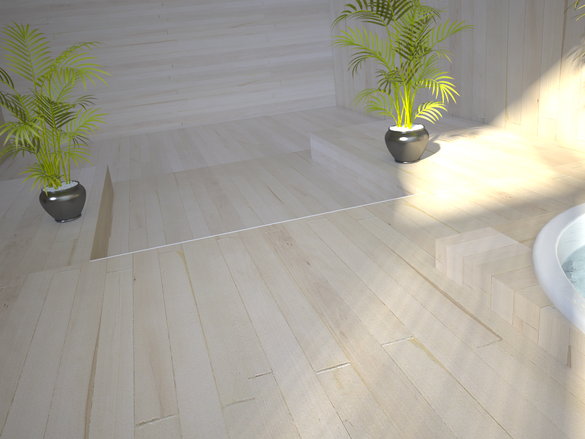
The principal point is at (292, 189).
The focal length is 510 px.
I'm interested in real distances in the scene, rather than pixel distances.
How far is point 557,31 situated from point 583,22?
22 cm

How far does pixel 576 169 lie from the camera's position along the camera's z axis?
3024 millimetres

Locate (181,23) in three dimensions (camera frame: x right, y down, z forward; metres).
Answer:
(-1.49, -2.23, 6.82)

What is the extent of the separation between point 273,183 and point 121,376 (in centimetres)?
276

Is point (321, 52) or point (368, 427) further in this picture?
point (321, 52)

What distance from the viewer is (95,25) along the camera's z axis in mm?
6524

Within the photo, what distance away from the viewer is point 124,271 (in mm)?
2290

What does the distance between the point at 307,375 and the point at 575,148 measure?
282cm

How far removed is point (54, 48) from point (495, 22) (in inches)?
207

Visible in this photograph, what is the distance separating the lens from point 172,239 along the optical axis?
130 inches

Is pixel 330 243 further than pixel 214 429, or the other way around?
pixel 330 243

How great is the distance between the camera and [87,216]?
10.1 ft

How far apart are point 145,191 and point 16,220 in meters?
1.34

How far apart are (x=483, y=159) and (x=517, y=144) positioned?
1.51ft

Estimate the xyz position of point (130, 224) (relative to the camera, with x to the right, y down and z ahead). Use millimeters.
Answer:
(-1160, 256, 3622)

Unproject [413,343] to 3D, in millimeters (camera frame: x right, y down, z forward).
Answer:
(382, 484, 1591)

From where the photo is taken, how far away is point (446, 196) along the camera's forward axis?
280 centimetres

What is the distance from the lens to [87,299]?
2.07 m

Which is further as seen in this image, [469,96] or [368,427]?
[469,96]

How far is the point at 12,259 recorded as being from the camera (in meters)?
2.55

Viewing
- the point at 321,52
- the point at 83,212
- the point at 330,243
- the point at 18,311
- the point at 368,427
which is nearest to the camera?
the point at 368,427

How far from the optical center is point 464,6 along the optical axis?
14.5 feet

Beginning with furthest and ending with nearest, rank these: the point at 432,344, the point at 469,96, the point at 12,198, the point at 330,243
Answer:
the point at 469,96
the point at 12,198
the point at 330,243
the point at 432,344
